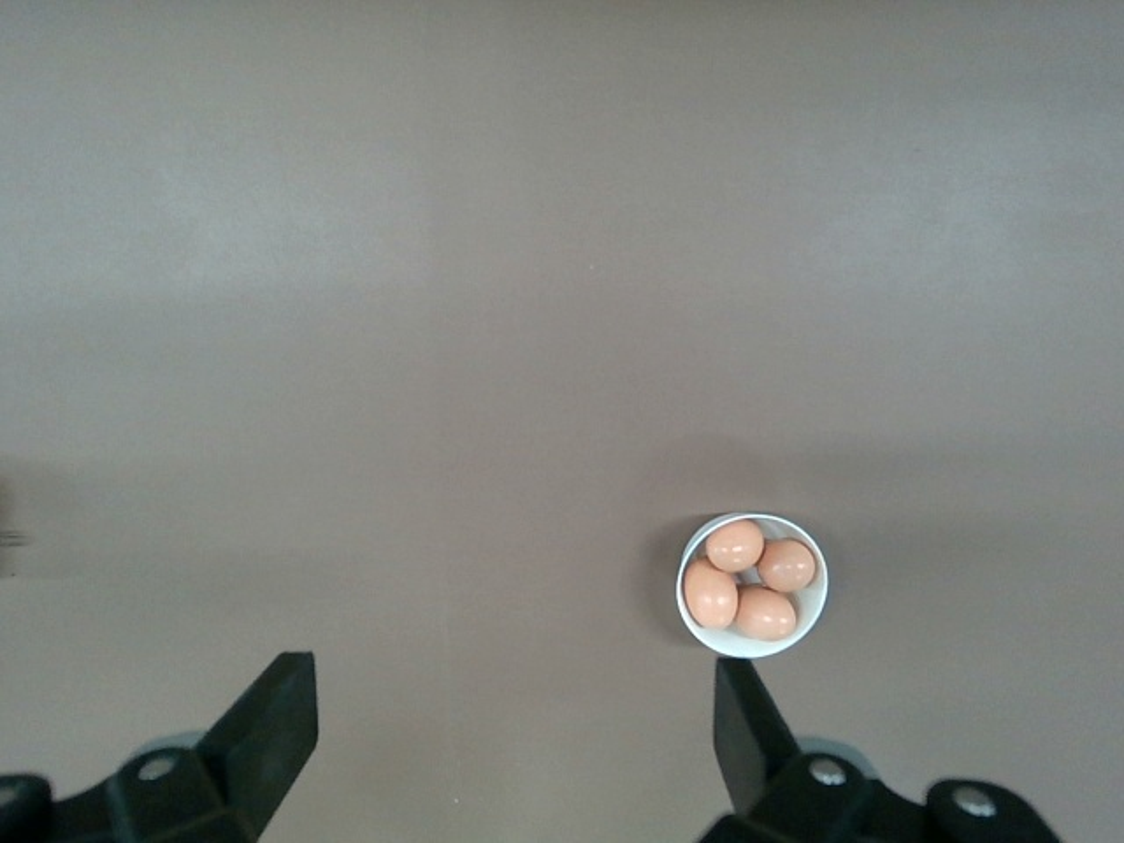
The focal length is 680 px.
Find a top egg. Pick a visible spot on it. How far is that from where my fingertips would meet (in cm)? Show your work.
Where the fingertips would meet: at (521, 671), depth ≈ 16.4 cm
Top egg: at (734, 545), depth ≈ 51.9 cm
Ahead = object depth - fingertip depth = 51.9 - 16.4 = 35.5 cm
Right of the fingertips ≈ 14.0 cm
Down from the fingertips ≈ 3.3 cm
Total distance = sqrt(ahead^2 + right^2 + down^2) = sqrt(35.5^2 + 14.0^2 + 3.3^2) = 38.3 cm
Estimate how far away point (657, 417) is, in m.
0.55
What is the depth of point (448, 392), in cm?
54.5
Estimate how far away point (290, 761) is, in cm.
13.6
